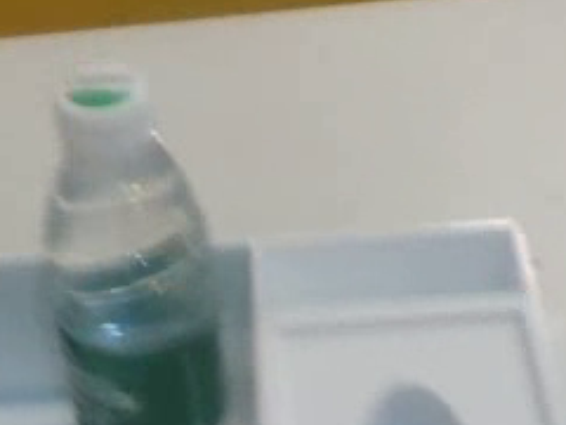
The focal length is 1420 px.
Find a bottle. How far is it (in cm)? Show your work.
Pixel: (126, 239)
Edges: (49, 279), (208, 255)
Size in the image = sqrt((208 - 49)^2 + (279 - 255)^2) = 161 px
Actual size ≈ 5.6 cm
Depth = focal length * actual size / size in the image = 1420 * 5.6 / 161 = 49.4 cm
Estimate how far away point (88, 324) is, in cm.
49.0
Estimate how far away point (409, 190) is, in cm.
69.9
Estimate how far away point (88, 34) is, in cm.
81.5
